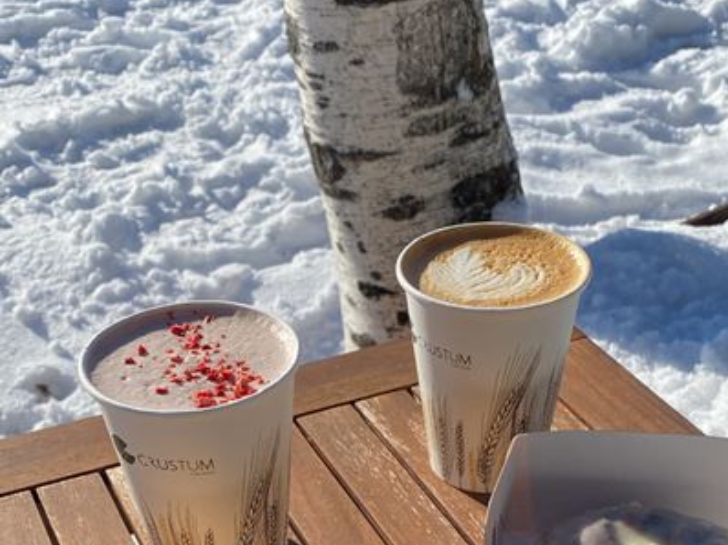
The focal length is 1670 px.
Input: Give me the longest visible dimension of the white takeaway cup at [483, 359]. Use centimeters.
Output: Somewhere around 12.4 cm.
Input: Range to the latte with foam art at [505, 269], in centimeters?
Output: I'd say 78.0 cm.
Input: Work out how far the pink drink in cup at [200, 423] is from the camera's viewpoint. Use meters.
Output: Its depth is about 0.681 m.
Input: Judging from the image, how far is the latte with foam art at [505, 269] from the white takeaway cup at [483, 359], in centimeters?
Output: That's roughly 5.1 cm.
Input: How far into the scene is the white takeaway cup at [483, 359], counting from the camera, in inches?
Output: I'd say 29.8 in.
